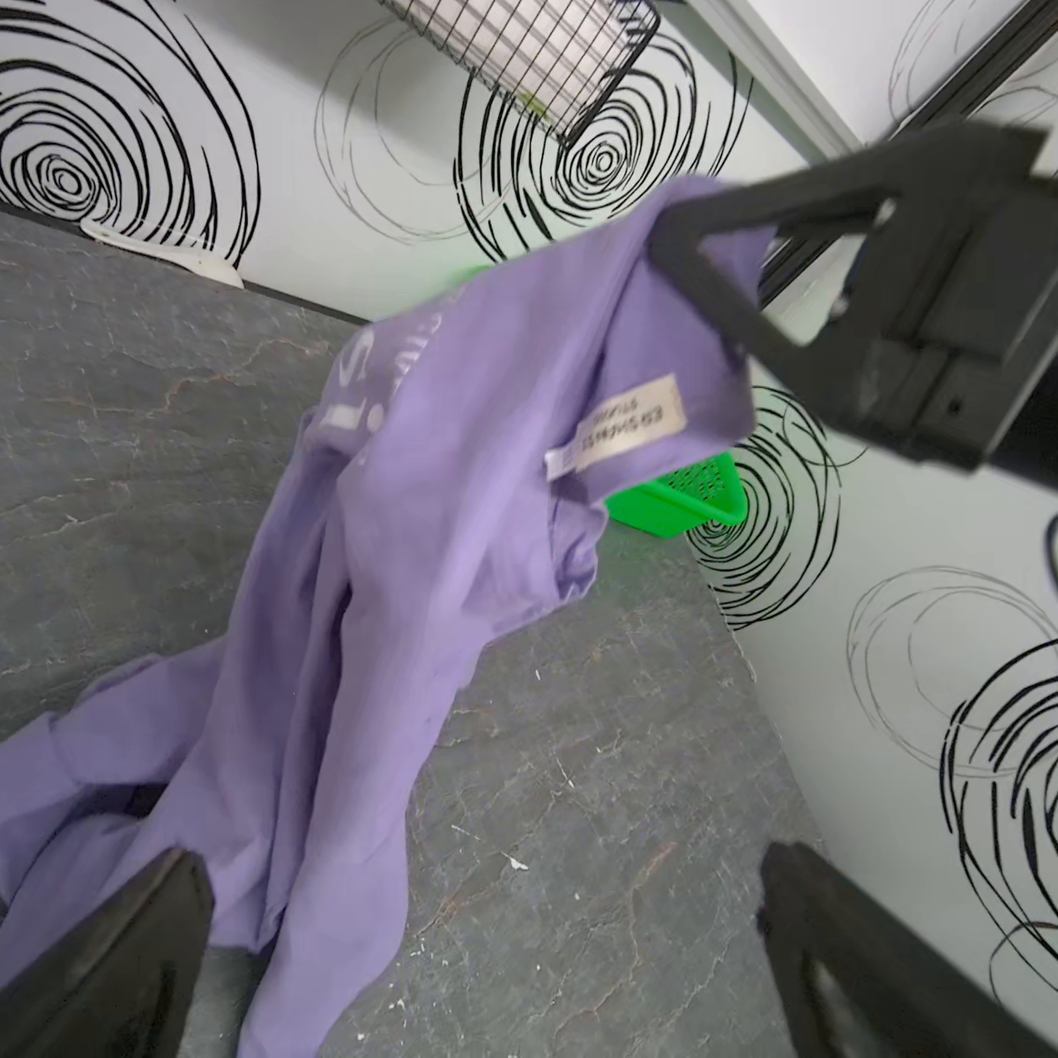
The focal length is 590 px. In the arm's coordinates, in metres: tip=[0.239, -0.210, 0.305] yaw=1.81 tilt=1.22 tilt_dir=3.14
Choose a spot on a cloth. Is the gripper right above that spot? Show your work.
Cloth: at (420, 545)
Going straight down, the gripper lands at: (145, 989)
Offset right in the image: about 0.010 m
Offset up in the image: about 0.100 m
Image right, in the arm's axes = (cos(yaw), sin(yaw)) = (cos(1.81), sin(1.81)) = (-0.237, 0.972)
Image up, in the arm's axes = (-sin(yaw), cos(yaw)) = (-0.972, -0.237)
Move = offset right * image right + offset up * image up = 0.010 * (-0.237, 0.972) + 0.100 * (-0.972, -0.237) = (-0.100, -0.014) m
New position = tip + move = (0.239, -0.210) + (-0.100, -0.014) = (0.139, -0.224) m
Distance to move = sqrt((-0.100)^2 + (-0.014)^2) = 0.101 m
Lined up (within 0.02 m)? 0.101 >= 0.02, so no
